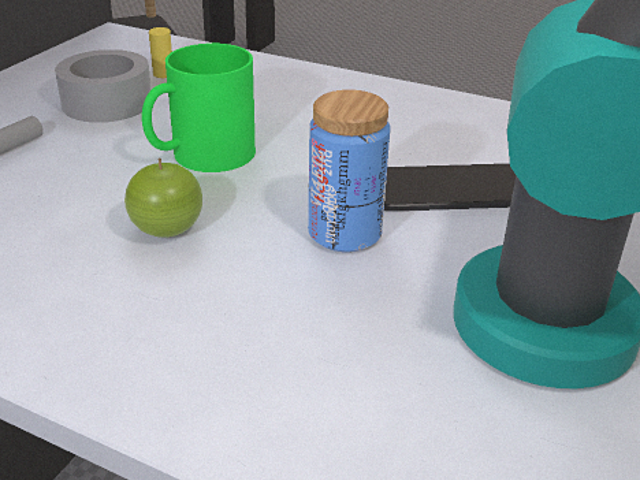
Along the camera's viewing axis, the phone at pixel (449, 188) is 75 centimeters out.
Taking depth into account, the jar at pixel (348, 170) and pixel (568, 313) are 20 centimeters apart.
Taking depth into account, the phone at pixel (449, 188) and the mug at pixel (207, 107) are 25 centimeters apart.
